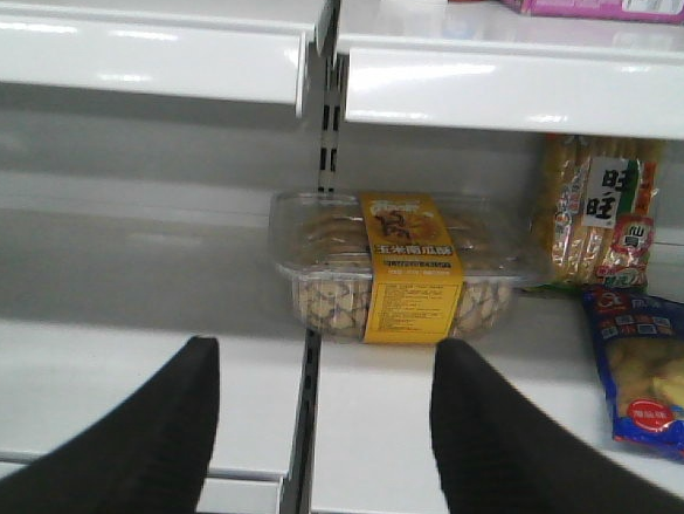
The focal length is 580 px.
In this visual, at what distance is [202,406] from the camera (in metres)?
0.101

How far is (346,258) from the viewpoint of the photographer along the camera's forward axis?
48.4 centimetres

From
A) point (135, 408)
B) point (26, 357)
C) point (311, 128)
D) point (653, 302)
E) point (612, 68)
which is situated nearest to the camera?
point (135, 408)

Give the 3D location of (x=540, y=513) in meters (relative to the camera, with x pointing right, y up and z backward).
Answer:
(0.023, -0.029, -0.068)

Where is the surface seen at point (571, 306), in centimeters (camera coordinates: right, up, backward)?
(23.5, -5.0, -60.4)

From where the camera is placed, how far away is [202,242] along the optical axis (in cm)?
66.1

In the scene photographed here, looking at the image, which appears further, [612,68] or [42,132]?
[42,132]

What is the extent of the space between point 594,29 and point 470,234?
0.270 meters

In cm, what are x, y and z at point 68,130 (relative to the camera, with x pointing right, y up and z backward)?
(-30.7, 14.2, -64.4)

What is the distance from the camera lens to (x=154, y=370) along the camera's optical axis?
486mm

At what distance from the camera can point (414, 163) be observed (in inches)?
25.44

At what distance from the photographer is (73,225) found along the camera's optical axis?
678 millimetres

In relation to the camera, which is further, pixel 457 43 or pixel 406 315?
pixel 406 315

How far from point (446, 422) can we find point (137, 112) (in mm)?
605

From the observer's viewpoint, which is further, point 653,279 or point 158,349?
point 653,279

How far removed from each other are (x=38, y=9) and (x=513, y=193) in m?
0.524

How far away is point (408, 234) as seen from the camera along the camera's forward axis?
1.680ft

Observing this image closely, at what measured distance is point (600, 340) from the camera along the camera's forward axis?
526 millimetres

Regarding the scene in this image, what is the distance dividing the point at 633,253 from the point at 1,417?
0.580 metres

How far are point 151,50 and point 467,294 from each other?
323mm

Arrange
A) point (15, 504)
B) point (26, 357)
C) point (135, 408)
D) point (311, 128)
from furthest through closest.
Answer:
point (311, 128) > point (26, 357) > point (135, 408) > point (15, 504)

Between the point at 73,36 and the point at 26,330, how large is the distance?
0.357m

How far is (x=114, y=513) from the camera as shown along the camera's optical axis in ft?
0.204
